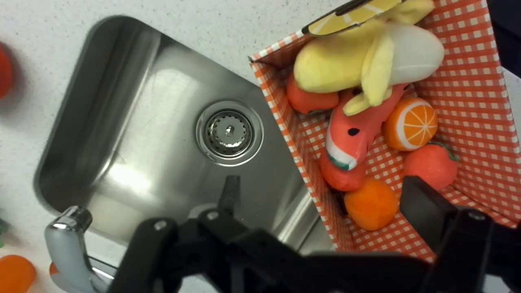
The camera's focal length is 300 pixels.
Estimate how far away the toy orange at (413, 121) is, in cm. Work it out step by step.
True size ~ 5.6 cm
Endpoints: (395, 148), (427, 102)
Apparent size = sqrt((427 - 395)**2 + (148 - 102)**2) = 56 px
Depth = focal length * true size / apparent size = 300 * 5.6 / 56 = 30.0 cm
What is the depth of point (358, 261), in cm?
9.2
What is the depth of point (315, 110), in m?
0.331
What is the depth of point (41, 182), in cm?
38.5
